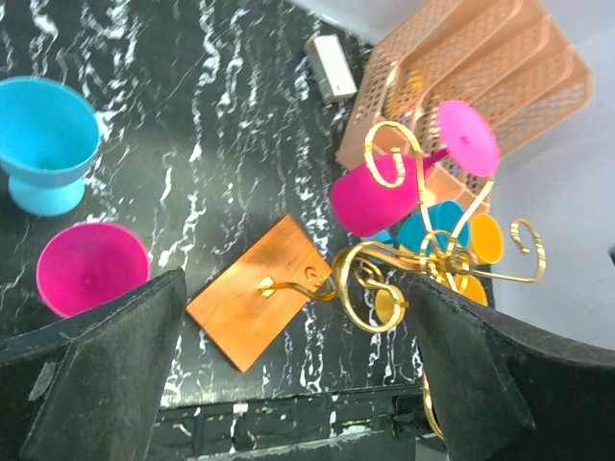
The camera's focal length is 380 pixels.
Q: Question for the scene: gripper goes 50 mm ahead in its facing direction — is the rack near (423, 254) still beyond it?
A) No B) Yes
A: B) Yes
Q: Is the target, the rack near (423, 254), left or right of where the fingers are?
A) left B) right
A: B) right
